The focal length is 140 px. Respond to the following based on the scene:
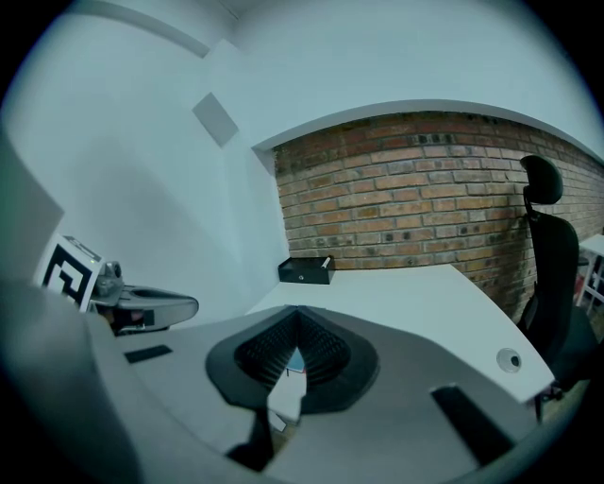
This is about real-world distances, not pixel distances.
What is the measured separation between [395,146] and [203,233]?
89.3 centimetres

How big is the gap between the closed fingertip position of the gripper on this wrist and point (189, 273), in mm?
542

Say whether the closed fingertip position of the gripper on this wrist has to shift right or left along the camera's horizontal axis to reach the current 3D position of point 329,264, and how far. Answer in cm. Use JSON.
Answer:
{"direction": "right", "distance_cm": 13.8}

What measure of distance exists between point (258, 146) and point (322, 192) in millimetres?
379

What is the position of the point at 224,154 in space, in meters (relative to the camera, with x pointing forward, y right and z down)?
(0.590, -0.369, -0.407)

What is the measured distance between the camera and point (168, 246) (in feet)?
1.295

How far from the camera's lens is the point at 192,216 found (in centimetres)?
48.5

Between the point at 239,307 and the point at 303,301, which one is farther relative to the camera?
the point at 239,307

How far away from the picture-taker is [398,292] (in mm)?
412

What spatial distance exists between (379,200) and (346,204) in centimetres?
14.7

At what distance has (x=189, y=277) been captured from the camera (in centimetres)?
44.9

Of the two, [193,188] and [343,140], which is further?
[343,140]

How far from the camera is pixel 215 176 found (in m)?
0.575

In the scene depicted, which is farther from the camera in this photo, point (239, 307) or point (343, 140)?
point (239, 307)

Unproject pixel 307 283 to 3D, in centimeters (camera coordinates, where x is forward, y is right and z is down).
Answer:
(61.0, 3.2, 19.8)

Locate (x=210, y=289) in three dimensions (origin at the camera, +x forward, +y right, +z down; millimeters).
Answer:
(520, -371, 215)

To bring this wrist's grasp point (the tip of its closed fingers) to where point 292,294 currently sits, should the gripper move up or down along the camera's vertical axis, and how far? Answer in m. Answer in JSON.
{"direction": "down", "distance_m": 0.171}

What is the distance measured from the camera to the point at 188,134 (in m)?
0.440

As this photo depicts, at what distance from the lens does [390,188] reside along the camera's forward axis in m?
0.535

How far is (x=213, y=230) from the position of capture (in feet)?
1.845

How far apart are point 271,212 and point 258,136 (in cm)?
36.6

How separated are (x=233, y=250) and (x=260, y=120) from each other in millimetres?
630

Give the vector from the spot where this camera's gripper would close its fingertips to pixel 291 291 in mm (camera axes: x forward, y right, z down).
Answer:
(461, -29, 168)

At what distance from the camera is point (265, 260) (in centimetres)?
63.8

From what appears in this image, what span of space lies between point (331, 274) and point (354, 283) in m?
0.111
